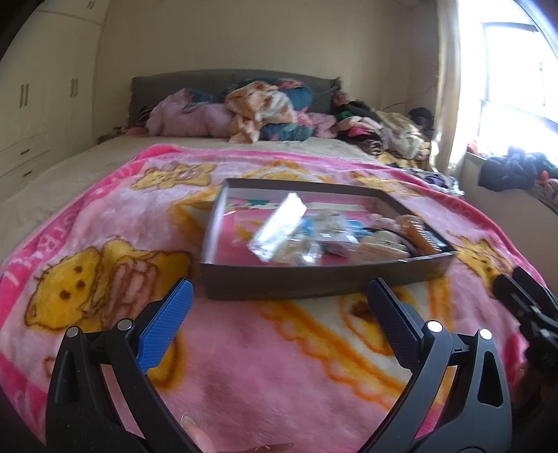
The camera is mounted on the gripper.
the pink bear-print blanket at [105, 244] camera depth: 0.201 m
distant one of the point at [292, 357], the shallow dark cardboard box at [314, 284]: the shallow dark cardboard box at [314, 284]
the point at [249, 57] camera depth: 1.723 m
